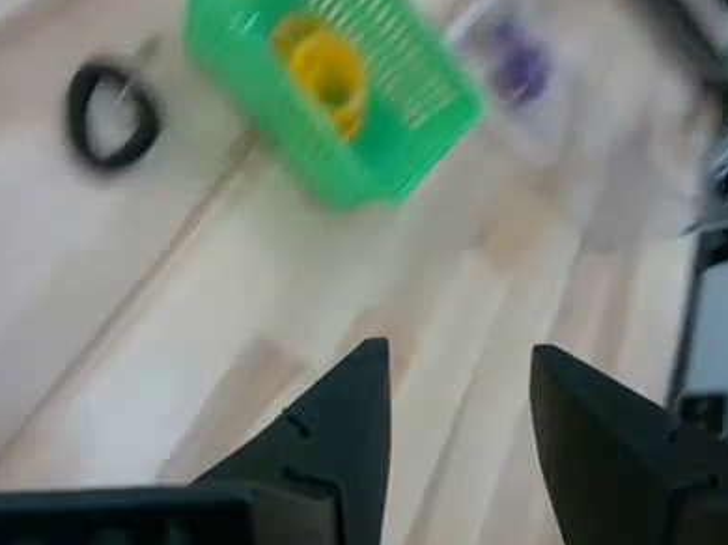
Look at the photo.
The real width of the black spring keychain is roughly 1.7 inches.
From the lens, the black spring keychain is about 11.4 inches away.
